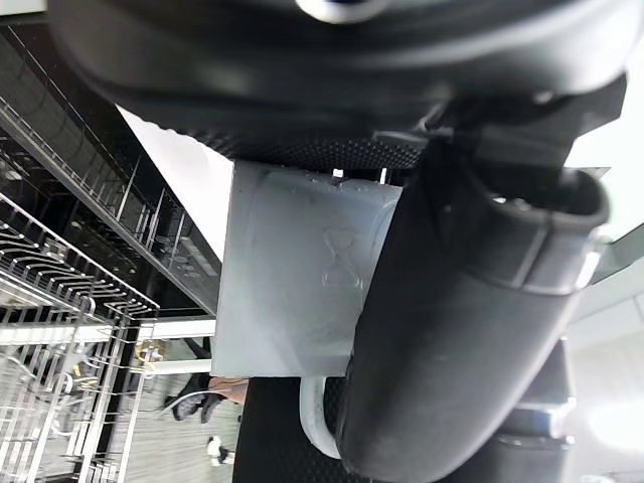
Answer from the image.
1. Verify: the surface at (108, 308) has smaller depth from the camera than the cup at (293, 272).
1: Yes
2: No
2
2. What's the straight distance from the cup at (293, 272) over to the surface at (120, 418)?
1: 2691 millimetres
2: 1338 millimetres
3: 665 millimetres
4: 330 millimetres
3
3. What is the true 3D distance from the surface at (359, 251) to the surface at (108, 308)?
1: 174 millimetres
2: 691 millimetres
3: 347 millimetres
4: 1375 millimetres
2
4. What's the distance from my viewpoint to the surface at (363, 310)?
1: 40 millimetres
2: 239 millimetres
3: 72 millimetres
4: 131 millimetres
3
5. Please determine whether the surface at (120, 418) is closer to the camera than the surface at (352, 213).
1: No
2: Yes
1
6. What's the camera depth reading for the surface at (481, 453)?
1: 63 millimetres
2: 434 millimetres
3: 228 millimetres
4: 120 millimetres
1
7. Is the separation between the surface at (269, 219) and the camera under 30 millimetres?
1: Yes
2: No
2
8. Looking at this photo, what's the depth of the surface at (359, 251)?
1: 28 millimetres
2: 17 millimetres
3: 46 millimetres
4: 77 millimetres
4
